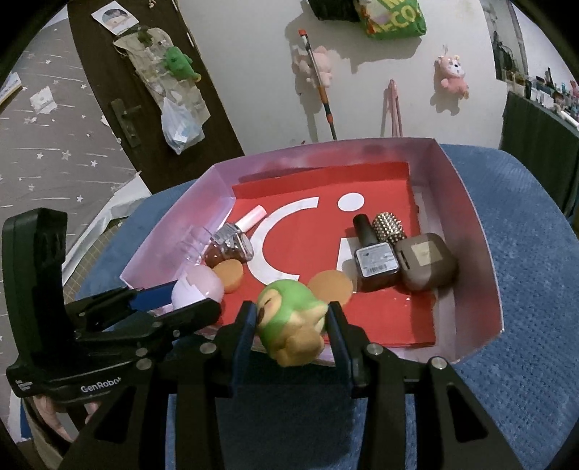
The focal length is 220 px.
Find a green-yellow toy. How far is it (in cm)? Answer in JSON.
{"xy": [290, 317], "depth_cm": 10.1}
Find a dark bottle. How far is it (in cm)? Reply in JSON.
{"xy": [376, 261], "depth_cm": 16.6}
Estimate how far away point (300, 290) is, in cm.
11.2
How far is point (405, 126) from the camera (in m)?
1.02
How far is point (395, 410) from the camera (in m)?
0.05
